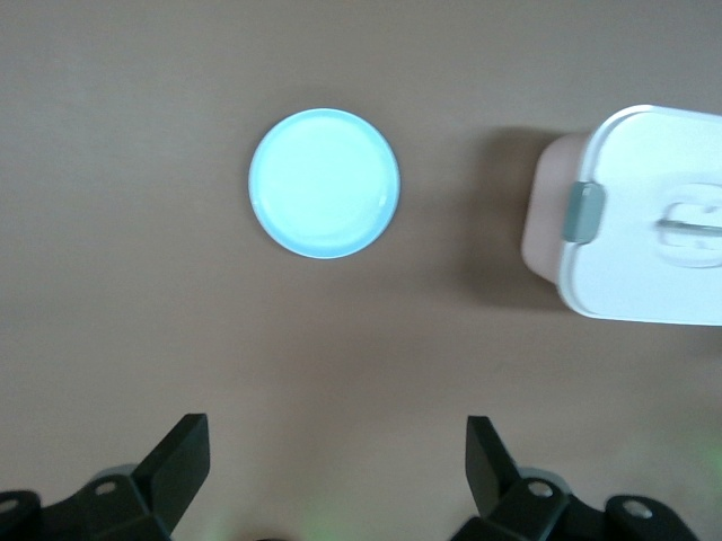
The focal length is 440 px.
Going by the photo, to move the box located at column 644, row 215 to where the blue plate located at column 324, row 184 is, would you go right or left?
left

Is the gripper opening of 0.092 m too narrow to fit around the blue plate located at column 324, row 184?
yes

